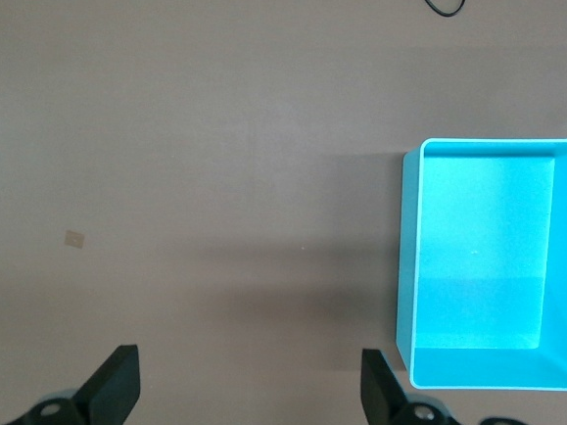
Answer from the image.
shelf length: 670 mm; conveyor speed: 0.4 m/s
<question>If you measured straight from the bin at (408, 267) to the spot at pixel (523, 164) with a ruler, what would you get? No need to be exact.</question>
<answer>roughly 0.23 m</answer>
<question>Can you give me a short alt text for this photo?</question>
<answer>Empty blue bin beside a robot gripper</answer>
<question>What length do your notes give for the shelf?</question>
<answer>The shelf is listed as 670 mm long.</answer>
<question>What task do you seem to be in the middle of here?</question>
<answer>Possibly putting items into a container</answer>
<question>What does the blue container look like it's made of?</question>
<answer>It looks like it's made of smooth plastic.</answer>
